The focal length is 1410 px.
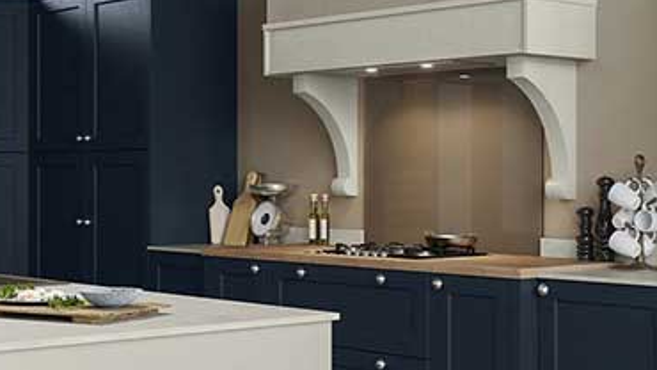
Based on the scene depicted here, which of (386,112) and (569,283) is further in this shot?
(386,112)

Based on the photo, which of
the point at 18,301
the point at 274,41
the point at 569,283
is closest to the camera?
the point at 18,301

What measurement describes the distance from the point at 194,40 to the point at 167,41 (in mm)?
189

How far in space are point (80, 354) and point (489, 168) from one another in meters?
3.45

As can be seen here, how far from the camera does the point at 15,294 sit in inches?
158

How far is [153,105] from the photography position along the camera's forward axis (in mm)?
7430

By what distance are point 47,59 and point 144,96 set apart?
3.48 ft

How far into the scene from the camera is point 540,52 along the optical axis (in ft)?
19.2

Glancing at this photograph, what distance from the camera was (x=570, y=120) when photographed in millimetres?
6159

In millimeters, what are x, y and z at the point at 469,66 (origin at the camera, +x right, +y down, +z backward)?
(634, -534, -6418)

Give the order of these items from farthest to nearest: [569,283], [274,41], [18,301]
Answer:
[274,41] → [569,283] → [18,301]

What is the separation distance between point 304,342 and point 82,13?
453cm

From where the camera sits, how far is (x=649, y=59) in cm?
593

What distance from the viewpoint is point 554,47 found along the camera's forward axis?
591cm

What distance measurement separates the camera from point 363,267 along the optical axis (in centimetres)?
623

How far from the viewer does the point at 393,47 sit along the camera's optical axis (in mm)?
6267

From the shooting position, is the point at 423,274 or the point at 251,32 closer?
the point at 423,274

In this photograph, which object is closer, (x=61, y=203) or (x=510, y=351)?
(x=510, y=351)

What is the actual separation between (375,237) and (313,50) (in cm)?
103

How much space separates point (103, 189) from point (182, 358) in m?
4.29

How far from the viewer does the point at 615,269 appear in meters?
5.78

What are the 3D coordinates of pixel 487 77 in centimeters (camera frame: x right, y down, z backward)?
(72, -49, -649)

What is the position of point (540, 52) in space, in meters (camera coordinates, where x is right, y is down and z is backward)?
(0.87, -0.54, -5.84)
